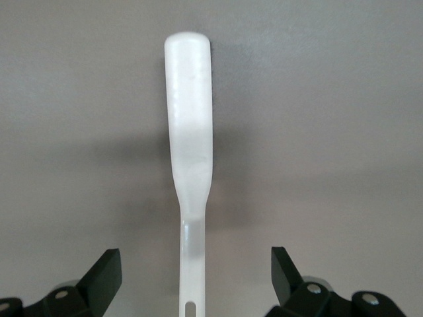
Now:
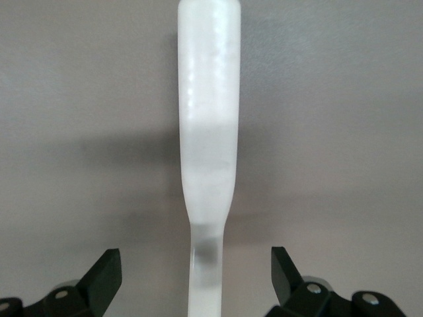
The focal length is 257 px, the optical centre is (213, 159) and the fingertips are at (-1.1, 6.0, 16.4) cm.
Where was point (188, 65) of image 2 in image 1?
[173, 87]
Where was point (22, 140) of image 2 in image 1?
[45, 145]
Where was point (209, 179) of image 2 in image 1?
[193, 170]
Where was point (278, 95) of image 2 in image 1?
[248, 103]
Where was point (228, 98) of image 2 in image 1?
[203, 109]
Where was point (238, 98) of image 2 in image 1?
[211, 109]
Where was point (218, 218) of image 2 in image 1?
[201, 199]
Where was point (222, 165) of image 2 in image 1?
[201, 159]
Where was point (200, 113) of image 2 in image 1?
[183, 121]
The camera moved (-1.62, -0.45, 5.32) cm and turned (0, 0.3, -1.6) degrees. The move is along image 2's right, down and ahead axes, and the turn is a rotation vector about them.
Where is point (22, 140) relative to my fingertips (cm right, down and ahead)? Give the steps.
Match in image 1: (45, 145)
Lens distortion: small
With the camera's turn undone = (45, 145) rotated by (0, -0.3, 1.6) degrees = (44, 140)
Disparity in x = 44 - 22 = 22 px
Pixels from centre = 44 - 213 = -169 px
Depth = (focal length * move right - pixels from centre * move ahead) / disparity = (257 * (-1.62) - (-169) * 5.32) / 22 = (-416.34 - (-899.08)) / 22 = 482.74 / 22 = 21.9 cm
Right of the camera ≈ -16.5 cm
Down from the camera ≈ -1.6 cm
Offset = (right, down, depth) - fingertips = (-16.5, -1.6, 21.9) - (-1.1, 6.0, 16.4) = (-15.4, -7.6, 5.5) cm
Between the fingers? no
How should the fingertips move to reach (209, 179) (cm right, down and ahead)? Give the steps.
Match in image 1: (193, 170)
Lens distortion: small
With the camera's turn undone = (193, 170) rotated by (0, -0.3, 1.6) degrees = (191, 169)
Disparity in x = 191 - 209 = -18 px
Pixels from centre = 191 - 213 = -22 px
Depth = (focal length * move right - pixels from centre * move ahead) / disparity = (257 * (-1.62) - (-22) * 5.32) / (-18) = (-416.34 - (-117.04)) / (-18) = -299.3 / (-18) = 16.6 cm
Right of the camera = (x - centre x) * depth / focal length = (209 - 213) * 16.6 / 257 = -0.3 cm
Down from the camera = (y - centre y) * depth / focal length = (179 - 159) * 16.6 / 257 = 1.3 cm
Offset = (right, down, depth) - fingertips = (-0.3, 1.3, 16.6) - (-1.1, 6.0, 16.4) = (0.8, -4.7, 0.2) cm
Between the fingers? no
